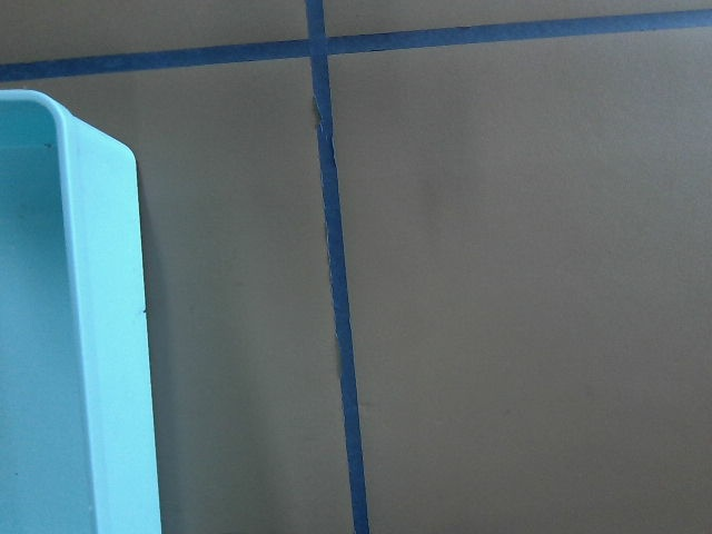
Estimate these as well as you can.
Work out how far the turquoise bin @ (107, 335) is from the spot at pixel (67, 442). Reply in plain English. Straight-line distance, the turquoise bin @ (107, 335) to the spot at pixel (67, 442): 12 cm.
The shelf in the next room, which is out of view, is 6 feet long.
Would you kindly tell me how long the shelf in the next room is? The shelf in the next room is 6 feet long.
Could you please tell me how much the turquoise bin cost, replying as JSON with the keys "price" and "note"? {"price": null, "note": "The photo can't show what the bin cost."}
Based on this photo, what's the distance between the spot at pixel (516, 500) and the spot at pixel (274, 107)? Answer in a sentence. The real-world distance between the spot at pixel (516, 500) and the spot at pixel (274, 107) is approximately 30 cm.
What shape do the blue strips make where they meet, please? A cross
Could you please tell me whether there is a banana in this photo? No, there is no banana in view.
